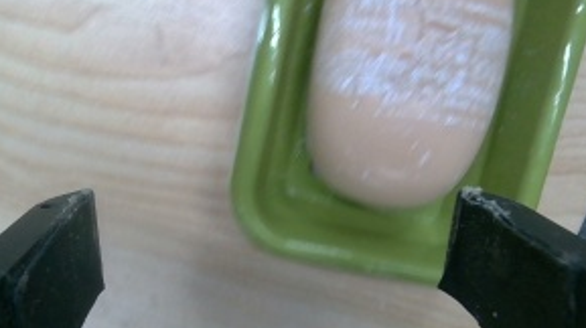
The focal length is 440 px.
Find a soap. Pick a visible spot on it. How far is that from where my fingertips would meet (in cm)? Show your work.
Where the fingertips would meet: at (283, 225), depth ≈ 11.2 cm
Soap: at (414, 29), depth ≈ 12.5 cm
Ahead = object depth - fingertip depth = 12.5 - 11.2 = 1.3 cm
Right of the fingertips ≈ 3.8 cm
Down from the fingertips ≈ -5.5 cm
Distance = sqrt(ahead^2 + right^2 + down^2) = sqrt(1.3^2 + 3.8^2 + (-5.5)^2) = 6.8 cm
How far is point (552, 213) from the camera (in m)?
0.17
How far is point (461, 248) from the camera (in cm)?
9.3
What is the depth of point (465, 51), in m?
0.13
